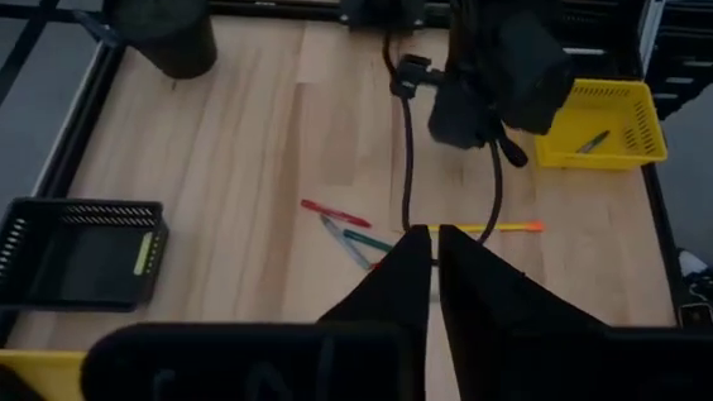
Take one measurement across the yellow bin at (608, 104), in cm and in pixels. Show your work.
Actual size ≈ 11.8 cm
Opposite edges: (600, 168), (604, 80)
Size in pixels = √((604 - 600)² + (168 - 80)²) = 88 px
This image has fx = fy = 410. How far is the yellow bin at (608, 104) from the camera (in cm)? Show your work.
Distance from the camera = focal length × actual size / size in pixels = 410 × 11.8 / 88 = 55.0 cm
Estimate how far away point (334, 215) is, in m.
0.489
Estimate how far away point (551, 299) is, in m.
0.067
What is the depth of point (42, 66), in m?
1.515
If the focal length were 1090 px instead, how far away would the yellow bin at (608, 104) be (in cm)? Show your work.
Distance from the camera = focal length × actual size / size in pixels = 1090 × 11.8 / 88 = 146.2 cm
